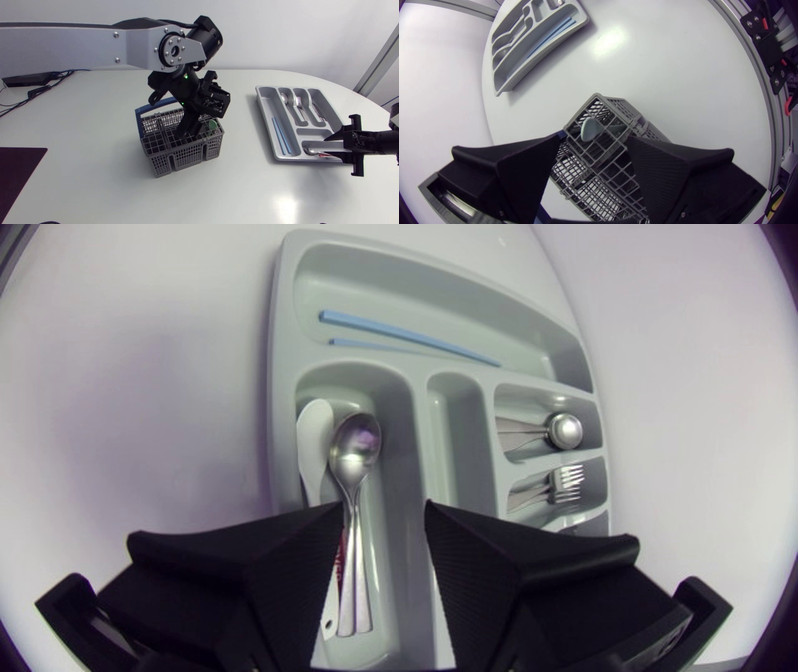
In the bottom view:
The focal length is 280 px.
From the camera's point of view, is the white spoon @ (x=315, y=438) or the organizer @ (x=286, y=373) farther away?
The white spoon.
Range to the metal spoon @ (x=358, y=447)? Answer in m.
0.143 m.
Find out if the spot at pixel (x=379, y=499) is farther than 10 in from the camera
No.
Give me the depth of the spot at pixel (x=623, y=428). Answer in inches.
17.6 in.
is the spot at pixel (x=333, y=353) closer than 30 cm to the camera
Yes.
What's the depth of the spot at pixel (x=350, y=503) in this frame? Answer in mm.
145 mm.
